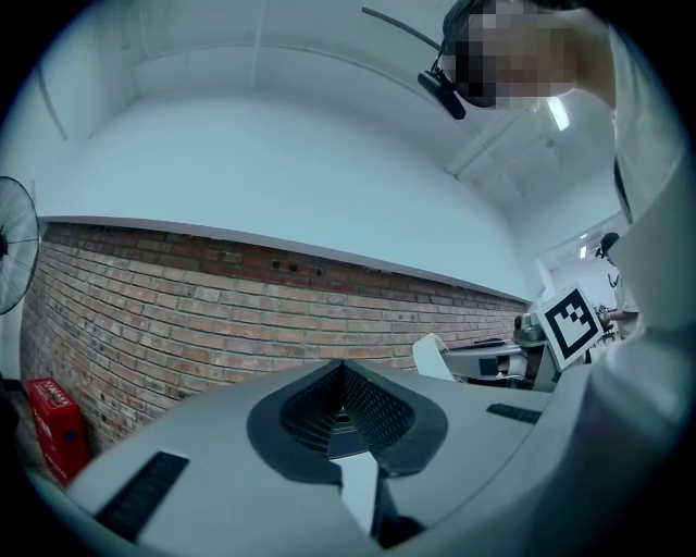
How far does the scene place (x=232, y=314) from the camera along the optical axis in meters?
0.576

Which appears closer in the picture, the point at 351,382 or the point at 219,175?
the point at 351,382

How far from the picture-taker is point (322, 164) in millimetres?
827

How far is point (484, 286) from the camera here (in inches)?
42.50

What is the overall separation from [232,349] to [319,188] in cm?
82.4

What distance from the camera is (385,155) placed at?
1.135 meters

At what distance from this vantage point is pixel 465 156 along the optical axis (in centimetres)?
137.3

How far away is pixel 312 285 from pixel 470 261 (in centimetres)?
117.2

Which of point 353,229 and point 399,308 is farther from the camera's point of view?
point 399,308

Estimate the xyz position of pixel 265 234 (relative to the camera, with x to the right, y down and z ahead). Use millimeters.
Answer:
(-318, -170, 588)

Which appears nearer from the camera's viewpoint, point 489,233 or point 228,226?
point 228,226

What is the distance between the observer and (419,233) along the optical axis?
0.935m

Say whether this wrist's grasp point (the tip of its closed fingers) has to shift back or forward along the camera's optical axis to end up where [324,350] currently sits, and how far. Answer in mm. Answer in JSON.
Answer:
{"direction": "forward", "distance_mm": 556}

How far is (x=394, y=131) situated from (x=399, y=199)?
123.0cm

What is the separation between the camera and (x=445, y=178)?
146.4 cm

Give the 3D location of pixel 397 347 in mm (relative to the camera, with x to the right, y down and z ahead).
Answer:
(259, 362, 794)

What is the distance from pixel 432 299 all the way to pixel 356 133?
1442 mm

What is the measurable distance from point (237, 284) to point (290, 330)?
30.0cm

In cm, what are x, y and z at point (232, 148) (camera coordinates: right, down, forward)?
(-63.4, -71.4, 64.7)

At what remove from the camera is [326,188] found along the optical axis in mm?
774

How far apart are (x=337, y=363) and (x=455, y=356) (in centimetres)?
14.9

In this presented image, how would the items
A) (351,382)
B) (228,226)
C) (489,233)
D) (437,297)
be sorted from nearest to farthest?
1. (351,382)
2. (228,226)
3. (437,297)
4. (489,233)

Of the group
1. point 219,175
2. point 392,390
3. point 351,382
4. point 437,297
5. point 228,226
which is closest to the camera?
point 392,390

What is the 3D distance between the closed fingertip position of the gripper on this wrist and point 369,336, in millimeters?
697

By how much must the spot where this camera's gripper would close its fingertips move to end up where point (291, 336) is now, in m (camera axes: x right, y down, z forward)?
(-0.238, 0.190, 0.528)

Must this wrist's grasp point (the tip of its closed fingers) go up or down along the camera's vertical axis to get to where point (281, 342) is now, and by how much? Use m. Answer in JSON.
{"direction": "down", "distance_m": 0.208}

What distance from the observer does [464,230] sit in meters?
1.228
